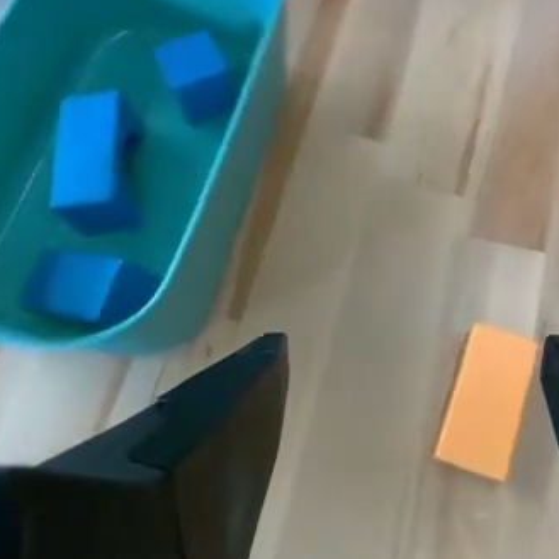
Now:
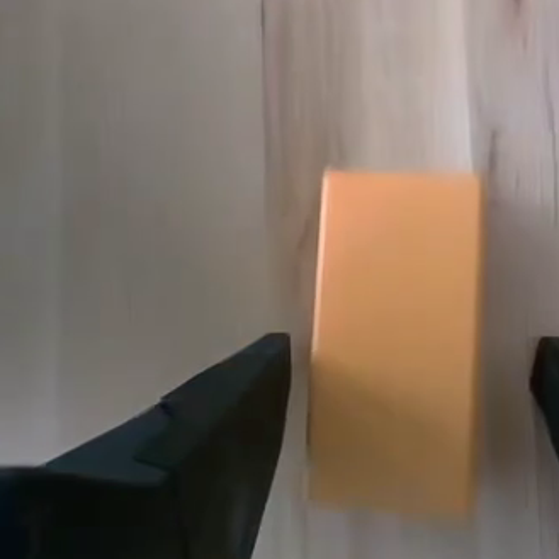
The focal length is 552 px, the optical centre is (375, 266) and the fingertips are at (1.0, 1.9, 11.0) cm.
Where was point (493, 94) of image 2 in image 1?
[547, 310]
